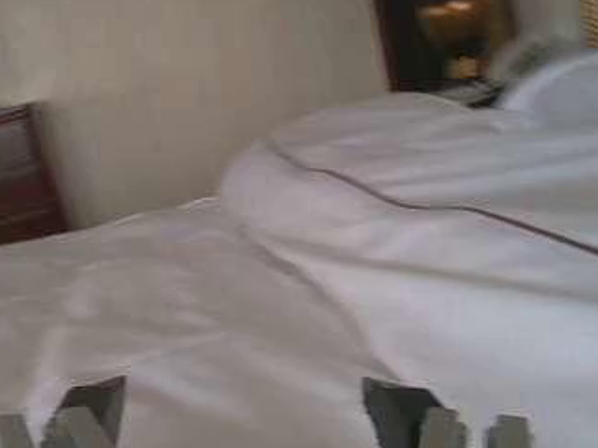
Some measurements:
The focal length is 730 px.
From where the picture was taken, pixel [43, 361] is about 672 mm away.
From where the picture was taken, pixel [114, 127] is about 3235 mm away.
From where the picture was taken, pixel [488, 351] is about 442 mm away.
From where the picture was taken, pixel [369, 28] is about 3445 mm away.
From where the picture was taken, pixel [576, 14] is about 2042 mm away.
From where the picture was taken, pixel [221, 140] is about 3364 mm away.
